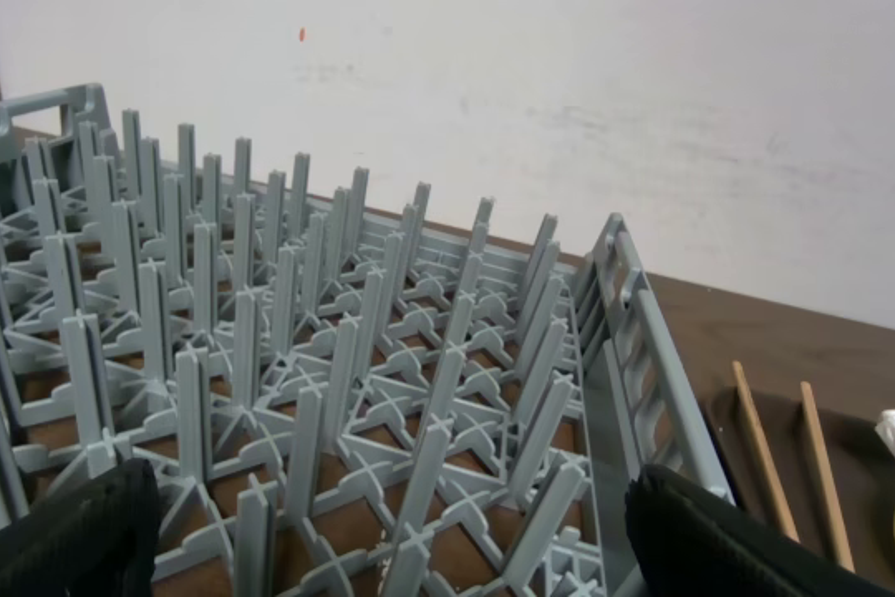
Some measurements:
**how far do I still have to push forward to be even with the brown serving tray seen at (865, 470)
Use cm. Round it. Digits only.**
22

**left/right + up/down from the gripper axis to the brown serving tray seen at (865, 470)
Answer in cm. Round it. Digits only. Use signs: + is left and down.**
[-33, 20]

